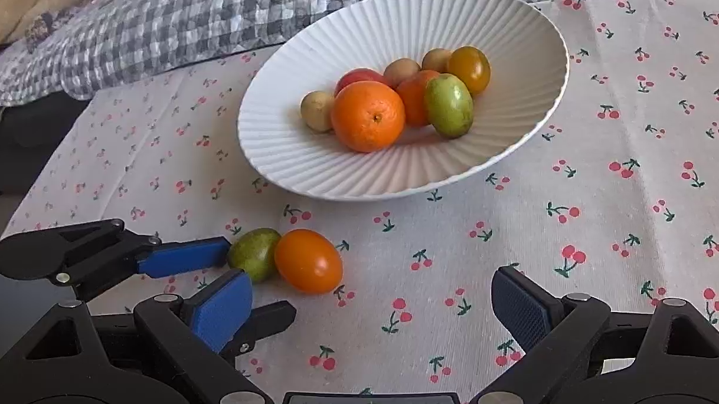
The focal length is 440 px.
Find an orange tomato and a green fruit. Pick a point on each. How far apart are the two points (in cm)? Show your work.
Orange tomato: at (307, 259), depth ~ 21.4 cm
Green fruit: at (448, 102), depth ~ 23.6 cm
Gap in the image plane ~ 11.0 cm
Depth gap = 23.6 - 21.4 = 2.2 cm
Straight-line distance = sqrt(gap in the image plane**2 + depth gap**2) = sqrt(11.0**2 + 2.2**2) = 11.2 cm
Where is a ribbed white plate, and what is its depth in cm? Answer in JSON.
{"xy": [379, 30], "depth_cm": 33.8}
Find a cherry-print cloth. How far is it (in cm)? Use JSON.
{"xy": [685, 168], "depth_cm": 20.4}
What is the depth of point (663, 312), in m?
0.076
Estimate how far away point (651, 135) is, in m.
0.227
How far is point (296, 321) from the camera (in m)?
0.218
